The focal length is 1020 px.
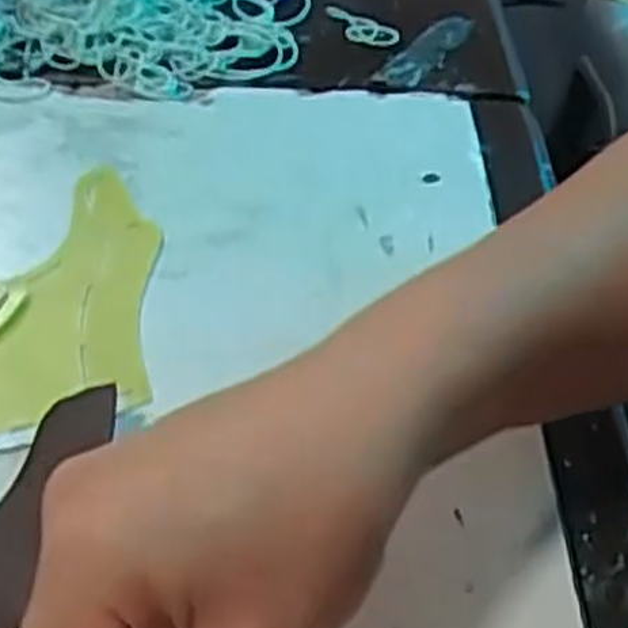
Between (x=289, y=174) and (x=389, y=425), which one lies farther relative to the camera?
(x=289, y=174)

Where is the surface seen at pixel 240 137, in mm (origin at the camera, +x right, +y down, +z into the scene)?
(-34, -81, 470)

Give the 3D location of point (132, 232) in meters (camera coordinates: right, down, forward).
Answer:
(-0.075, -0.033, 0.419)

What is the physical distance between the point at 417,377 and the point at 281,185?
8.74 inches

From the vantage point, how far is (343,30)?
55.8cm

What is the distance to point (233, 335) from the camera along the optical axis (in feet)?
1.198

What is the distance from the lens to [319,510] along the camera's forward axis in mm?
221

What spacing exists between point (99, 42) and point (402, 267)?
8.68 inches

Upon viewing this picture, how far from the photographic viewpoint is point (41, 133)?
470mm

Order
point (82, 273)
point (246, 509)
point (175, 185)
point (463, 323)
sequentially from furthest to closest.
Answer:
1. point (175, 185)
2. point (82, 273)
3. point (463, 323)
4. point (246, 509)

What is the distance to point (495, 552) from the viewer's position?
308 millimetres

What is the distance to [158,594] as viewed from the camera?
0.706ft

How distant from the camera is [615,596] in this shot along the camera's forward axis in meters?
0.310

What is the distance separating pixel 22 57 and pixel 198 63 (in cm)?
9.0

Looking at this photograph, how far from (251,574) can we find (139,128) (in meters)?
0.304

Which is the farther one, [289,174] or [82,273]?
[289,174]

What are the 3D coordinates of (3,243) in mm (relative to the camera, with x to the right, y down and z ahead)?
(-126, -29, 412)

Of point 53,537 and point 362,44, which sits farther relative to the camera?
point 362,44

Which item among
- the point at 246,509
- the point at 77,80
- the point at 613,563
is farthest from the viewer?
the point at 77,80

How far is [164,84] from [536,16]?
1.904m

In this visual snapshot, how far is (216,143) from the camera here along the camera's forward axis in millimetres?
470

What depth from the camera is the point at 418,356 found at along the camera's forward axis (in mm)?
238

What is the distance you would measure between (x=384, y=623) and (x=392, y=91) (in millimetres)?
300
